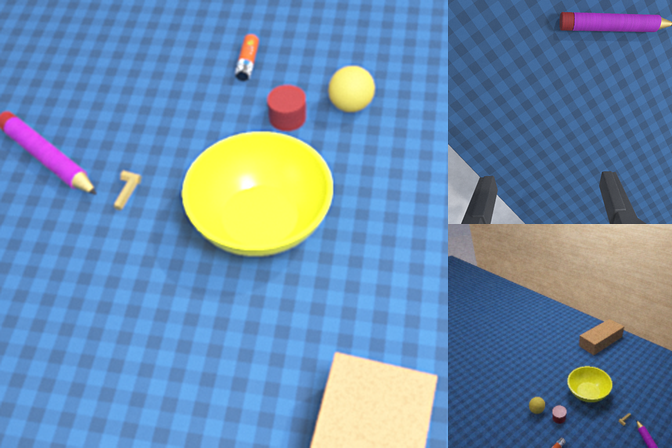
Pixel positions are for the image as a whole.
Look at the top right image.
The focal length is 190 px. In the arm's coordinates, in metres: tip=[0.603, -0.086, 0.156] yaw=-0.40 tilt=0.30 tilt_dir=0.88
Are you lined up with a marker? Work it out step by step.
Marker: pixel (612, 22)
Where the gripper would land: (537, 117)
Offset right in the image ≈ 0.084 m
Offset up in the image ≈ 0.107 m
Image right, in the arm's axes = (cos(yaw), sin(yaw)) = (cos(-0.40), sin(-0.40)) = (0.921, -0.389)
Image up, in the arm's axes = (-sin(yaw), cos(yaw)) = (0.389, 0.921)
Move = offset right · image right + offset up · image up = 0.084 · (0.921, -0.389) + 0.107 · (0.389, 0.921) = (0.119, 0.066) m
Goal = tip + move = (0.603, -0.086) + (0.119, 0.066) = (0.722, -0.020) m
Distance to move = √(0.119² + 0.066²) = 0.136 m
Lined up (within 0.02 m)? 0.136 ≥ 0.02, so no
